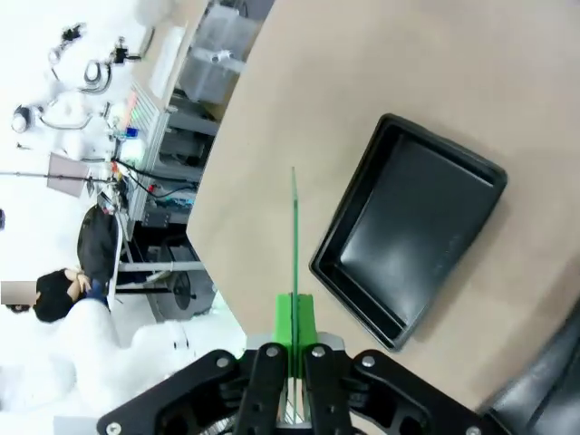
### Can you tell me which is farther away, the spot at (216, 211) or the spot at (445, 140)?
The spot at (216, 211).

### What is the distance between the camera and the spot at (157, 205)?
Roughly 182.7cm.

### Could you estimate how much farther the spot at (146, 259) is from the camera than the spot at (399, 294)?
Roughly 163.7cm.

